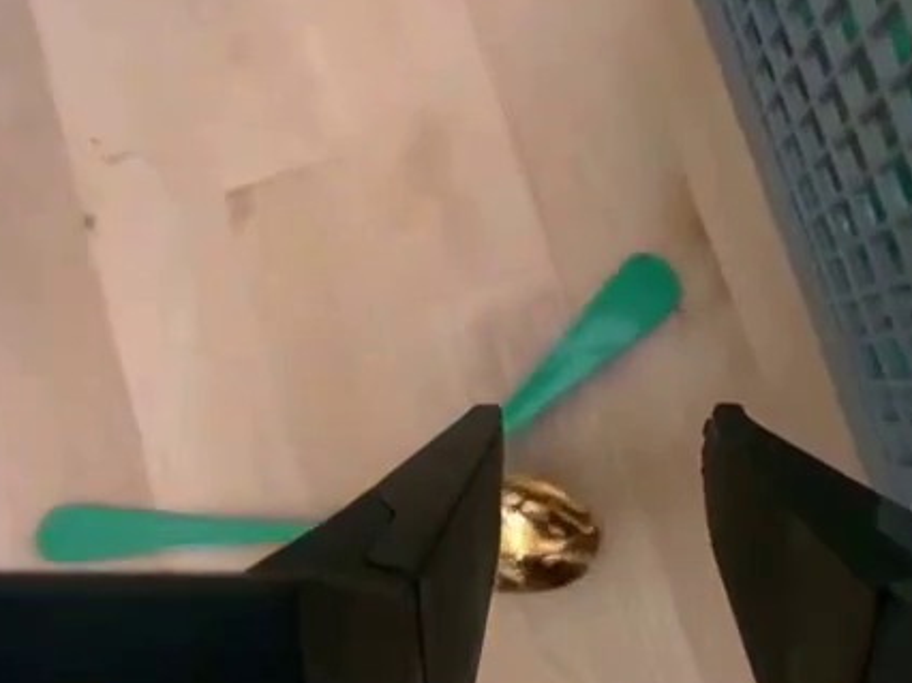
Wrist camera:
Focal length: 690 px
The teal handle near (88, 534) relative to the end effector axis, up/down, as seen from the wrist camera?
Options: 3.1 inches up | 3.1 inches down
3.1 inches down
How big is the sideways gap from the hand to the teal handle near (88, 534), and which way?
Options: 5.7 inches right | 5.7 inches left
5.7 inches left
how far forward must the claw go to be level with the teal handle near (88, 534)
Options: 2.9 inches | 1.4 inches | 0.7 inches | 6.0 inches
2.9 inches
